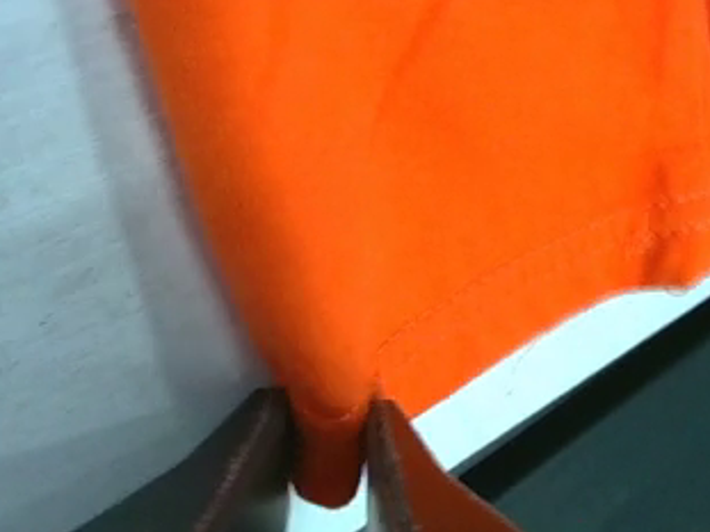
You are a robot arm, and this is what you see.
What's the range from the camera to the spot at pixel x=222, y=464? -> Approximately 10.6 cm.
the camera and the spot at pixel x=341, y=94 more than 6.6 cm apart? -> Yes.
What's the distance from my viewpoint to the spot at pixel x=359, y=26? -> Approximately 13.6 cm.
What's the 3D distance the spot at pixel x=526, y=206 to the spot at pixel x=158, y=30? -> Approximately 8.4 cm.
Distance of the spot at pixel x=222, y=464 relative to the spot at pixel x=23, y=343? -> Approximately 3.2 cm.
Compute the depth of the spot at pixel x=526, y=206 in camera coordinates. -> Approximately 17.3 cm.
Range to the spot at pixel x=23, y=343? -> Approximately 11.7 cm.
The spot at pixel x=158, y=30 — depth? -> Approximately 11.3 cm.
